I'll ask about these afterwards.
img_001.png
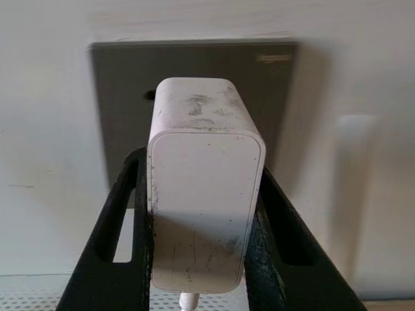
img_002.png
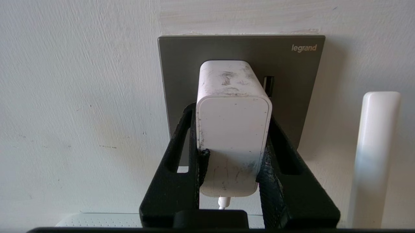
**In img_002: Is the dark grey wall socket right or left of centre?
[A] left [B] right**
B

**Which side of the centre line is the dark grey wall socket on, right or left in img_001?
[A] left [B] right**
A

